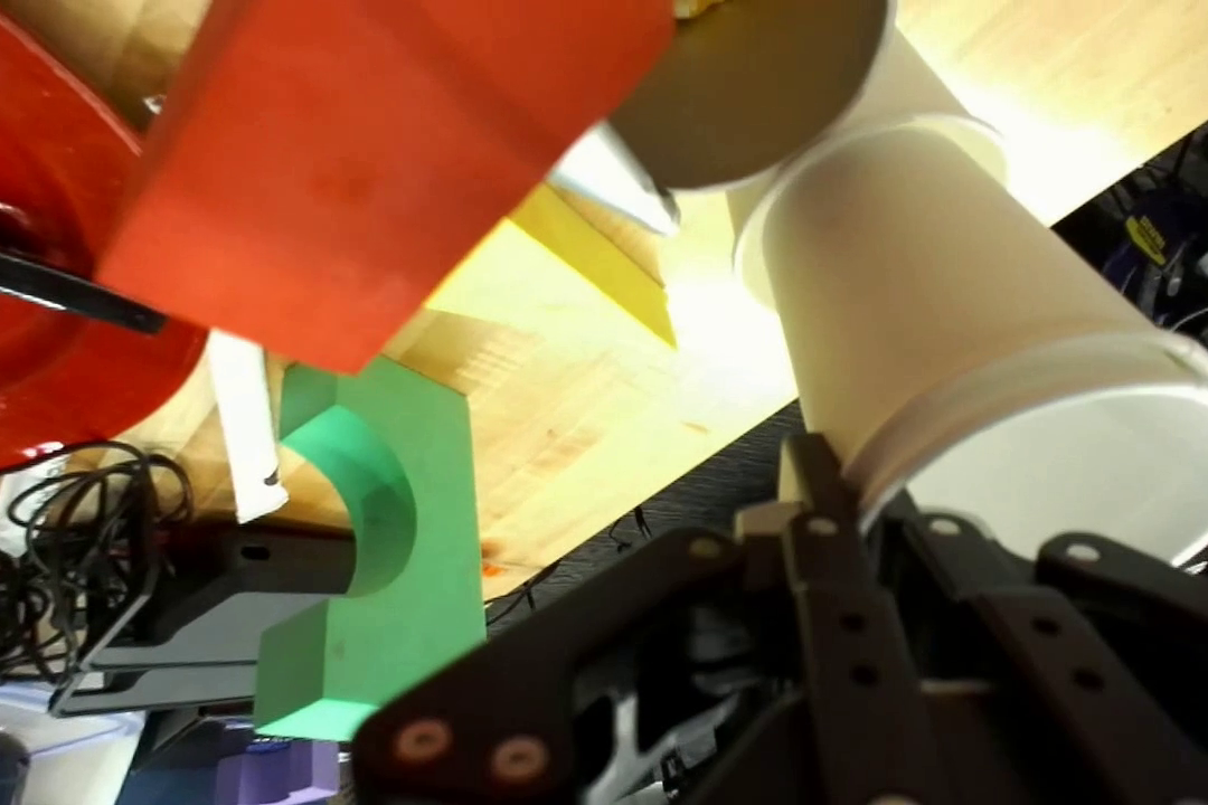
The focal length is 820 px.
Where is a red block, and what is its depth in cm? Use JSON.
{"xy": [373, 119], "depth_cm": 9.4}
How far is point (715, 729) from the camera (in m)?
0.121
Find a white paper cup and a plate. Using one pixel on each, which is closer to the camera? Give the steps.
White paper cup: pixel (1004, 398), depth: about 12.9 cm
Plate: pixel (75, 376), depth: about 30.4 cm
Compare the depths: 12.9 < 30.4
Answer: white paper cup
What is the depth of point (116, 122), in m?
0.220
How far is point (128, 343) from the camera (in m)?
0.295
